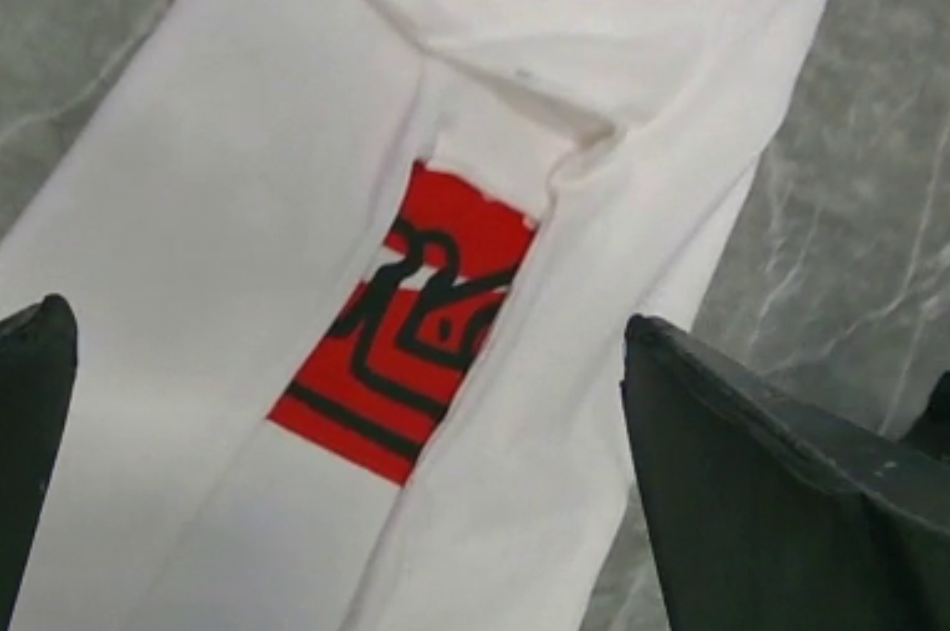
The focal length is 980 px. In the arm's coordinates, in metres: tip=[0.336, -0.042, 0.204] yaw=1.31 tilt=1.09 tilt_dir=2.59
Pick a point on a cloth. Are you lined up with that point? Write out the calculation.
Cloth: pixel (451, 113)
Where the gripper would land if lowered vertically: (81, 337)
Error right in the image ≈ 0.143 m
Error up in the image ≈ 0.095 m
Image right, in the arm's axes = (cos(yaw), sin(yaw)) = (cos(1.31), sin(1.31)) = (0.258, 0.966)
Image up, in the arm's axes = (-sin(yaw), cos(yaw)) = (-0.966, 0.258)
Move = error right × image right + error up × image up = 0.143 × (0.258, 0.966) + 0.095 × (-0.966, 0.258) = (-0.055, 0.163) m
New position = tip + move = (0.336, -0.042) + (-0.055, 0.163) = (0.281, 0.121) m
Length of the move = √((-0.055)² + 0.163²) = 0.172 m
Lined up (within 0.02 m)? 0.172 ≥ 0.02, so no
